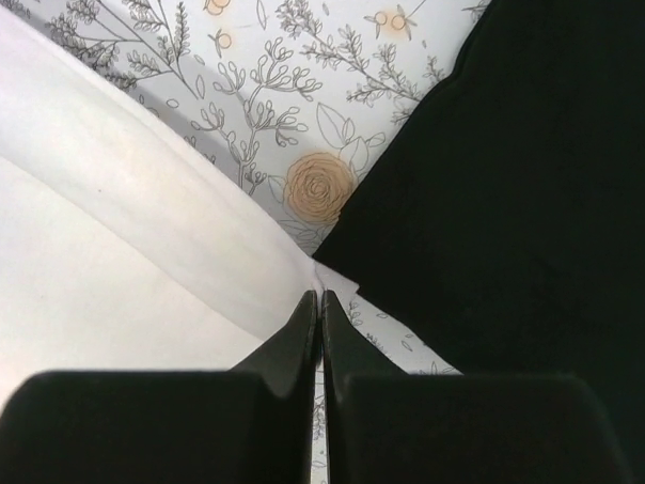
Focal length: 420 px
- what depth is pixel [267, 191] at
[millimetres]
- 228 millimetres
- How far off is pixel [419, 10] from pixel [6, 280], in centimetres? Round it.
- 27 centimetres
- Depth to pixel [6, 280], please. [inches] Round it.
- 9 inches
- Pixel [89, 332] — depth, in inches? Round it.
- 10 inches
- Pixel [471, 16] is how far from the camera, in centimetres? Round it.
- 21 centimetres
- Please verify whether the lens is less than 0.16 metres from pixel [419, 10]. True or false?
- False
